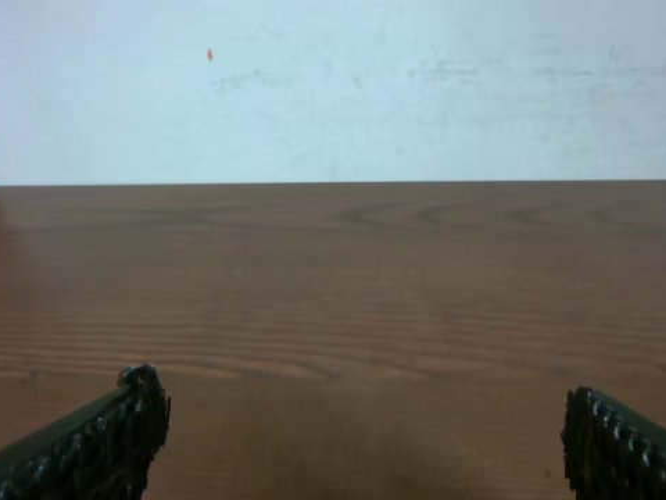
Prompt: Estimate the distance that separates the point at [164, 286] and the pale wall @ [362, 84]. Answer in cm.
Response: It's about 33.4 cm.

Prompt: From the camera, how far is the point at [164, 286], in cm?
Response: Approximately 43.1 cm.

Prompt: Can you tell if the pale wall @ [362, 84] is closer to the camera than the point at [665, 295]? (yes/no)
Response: No

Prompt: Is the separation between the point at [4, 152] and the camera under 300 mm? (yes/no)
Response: No

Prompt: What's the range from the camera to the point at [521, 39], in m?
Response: Close to 0.519 m.

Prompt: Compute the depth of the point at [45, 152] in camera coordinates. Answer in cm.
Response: 63.7 cm from the camera.

